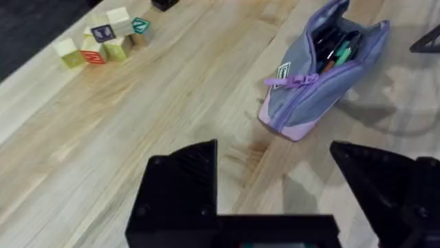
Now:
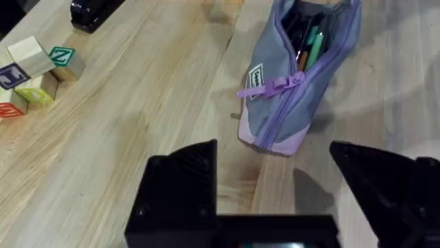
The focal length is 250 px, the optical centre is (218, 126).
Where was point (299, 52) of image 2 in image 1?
[326, 59]
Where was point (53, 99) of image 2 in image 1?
[126, 57]
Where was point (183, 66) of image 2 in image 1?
[229, 52]
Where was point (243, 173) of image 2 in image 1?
[254, 145]
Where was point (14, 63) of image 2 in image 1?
[109, 24]
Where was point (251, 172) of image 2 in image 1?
[260, 146]
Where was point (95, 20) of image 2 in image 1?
[169, 1]
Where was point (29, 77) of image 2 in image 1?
[115, 37]
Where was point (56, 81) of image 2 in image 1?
[131, 44]
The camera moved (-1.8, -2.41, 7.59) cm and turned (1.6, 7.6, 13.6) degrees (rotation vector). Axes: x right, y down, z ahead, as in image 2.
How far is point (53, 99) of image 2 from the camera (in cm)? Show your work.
Match in image 1: (126, 57)
Lens distortion: small
Without the rotation = (126, 57) rotated by (-1.6, -7.6, -13.6) degrees = (73, 89)
Parallax in x = 73 - 53 = 20 px
Pixels from centre = 73 - 218 = -145 px
Depth = (focal length * move right - pixels from centre * move ahead) / parallax = (250 * (-1.8) - (-145) * 7.59) / 20 = (-450 - (-1100.55)) / 20 = 650.55 / 20 = 32.5 cm
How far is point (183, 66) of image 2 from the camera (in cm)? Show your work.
Match in image 1: (229, 52)
Lens distortion: small
Without the rotation = (229, 52) rotated by (-1.6, -7.6, -13.6) degrees = (179, 62)
Parallax in x = 179 - 183 = -4 px, too small to triangulate
Depth by eye ~ 35.2 cm
